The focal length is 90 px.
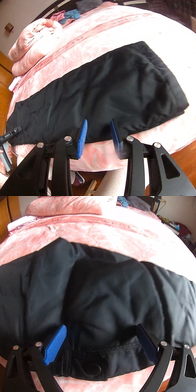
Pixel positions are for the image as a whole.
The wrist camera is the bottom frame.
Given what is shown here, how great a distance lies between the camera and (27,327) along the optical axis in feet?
0.276

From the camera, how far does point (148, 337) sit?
72 millimetres

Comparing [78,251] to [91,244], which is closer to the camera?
[78,251]

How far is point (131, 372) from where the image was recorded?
0.085 meters

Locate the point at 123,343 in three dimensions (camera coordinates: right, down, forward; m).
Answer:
(0.029, 0.057, 0.093)

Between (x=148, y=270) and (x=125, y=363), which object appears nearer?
(x=125, y=363)

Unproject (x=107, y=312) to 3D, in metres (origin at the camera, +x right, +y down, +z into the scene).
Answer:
(0.010, 0.021, 0.101)

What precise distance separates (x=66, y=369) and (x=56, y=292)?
0.095m

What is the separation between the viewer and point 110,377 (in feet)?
0.263

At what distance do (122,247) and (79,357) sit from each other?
0.277 meters

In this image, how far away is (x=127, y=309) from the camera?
4.20 inches

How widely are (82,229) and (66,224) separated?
0.373 ft

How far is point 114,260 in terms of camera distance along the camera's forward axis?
0.452 ft

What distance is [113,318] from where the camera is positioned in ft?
0.331

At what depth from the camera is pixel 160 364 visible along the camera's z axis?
3.7 cm

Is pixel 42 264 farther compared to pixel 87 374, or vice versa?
pixel 42 264

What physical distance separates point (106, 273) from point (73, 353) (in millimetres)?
106
